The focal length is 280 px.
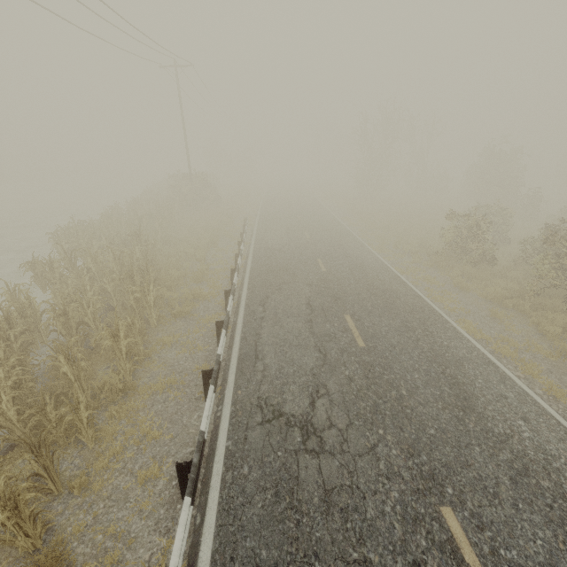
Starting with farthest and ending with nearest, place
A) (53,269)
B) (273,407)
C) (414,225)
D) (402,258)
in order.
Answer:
(414,225) > (402,258) > (53,269) > (273,407)

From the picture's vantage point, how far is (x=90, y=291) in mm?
9961

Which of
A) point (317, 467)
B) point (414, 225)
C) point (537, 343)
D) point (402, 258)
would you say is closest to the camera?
point (317, 467)

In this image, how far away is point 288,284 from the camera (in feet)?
39.4

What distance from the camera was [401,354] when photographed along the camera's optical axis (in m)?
7.88

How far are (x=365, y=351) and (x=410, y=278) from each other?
7148mm

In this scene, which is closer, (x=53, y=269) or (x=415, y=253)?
(x=53, y=269)

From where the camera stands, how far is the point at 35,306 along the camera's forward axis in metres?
8.13

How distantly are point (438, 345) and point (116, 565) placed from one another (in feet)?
27.8

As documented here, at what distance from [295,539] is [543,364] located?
8.40 m

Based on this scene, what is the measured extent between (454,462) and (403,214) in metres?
25.0

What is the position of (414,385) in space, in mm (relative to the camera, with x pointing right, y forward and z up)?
(3138, 6809, -2457)

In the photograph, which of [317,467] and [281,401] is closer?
[317,467]

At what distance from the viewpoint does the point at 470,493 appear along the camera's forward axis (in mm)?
4625

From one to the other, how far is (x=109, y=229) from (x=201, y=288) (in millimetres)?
8168

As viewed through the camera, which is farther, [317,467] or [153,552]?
[317,467]

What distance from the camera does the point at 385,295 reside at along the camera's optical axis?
37.2 feet

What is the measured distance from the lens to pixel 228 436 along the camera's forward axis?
5590mm

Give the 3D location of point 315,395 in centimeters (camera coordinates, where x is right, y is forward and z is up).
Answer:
(74, 648, -256)

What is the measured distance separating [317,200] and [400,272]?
23.7 m

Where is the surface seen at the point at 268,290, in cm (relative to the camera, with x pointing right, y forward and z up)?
(-60, 1157, -27)

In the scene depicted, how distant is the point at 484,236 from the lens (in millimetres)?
14203
